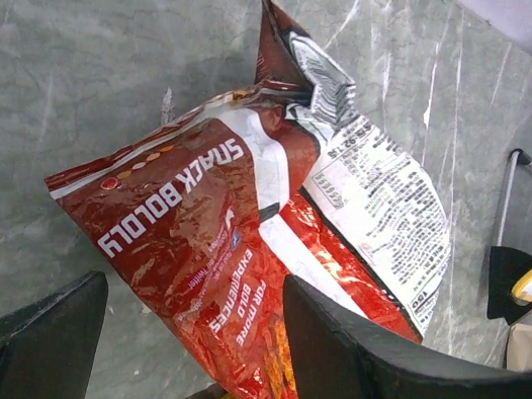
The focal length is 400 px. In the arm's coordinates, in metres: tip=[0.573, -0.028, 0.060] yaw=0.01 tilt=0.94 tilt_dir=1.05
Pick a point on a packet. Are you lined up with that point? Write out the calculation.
Packet: pixel (272, 182)
Where the gripper would land, going straight down: (203, 282)
Offset right in the image ≈ 0.033 m
Offset up in the image ≈ 0.039 m
Image right, in the arm's axes = (cos(yaw), sin(yaw)) = (cos(0.01), sin(0.01)) = (1.000, 0.010)
Image up, in the arm's axes = (-sin(yaw), cos(yaw)) = (-0.010, 1.000)
Move = offset right × image right + offset up × image up = 0.033 × (1.000, 0.010) + 0.039 × (-0.010, 1.000) = (0.033, 0.039) m
Goal = tip + move = (0.573, -0.028) + (0.033, 0.039) = (0.606, 0.011) m
Length of the move = √(0.033² + 0.039²) = 0.051 m
Lined up (within 0.02 m)? 0.051 ≥ 0.02, so no
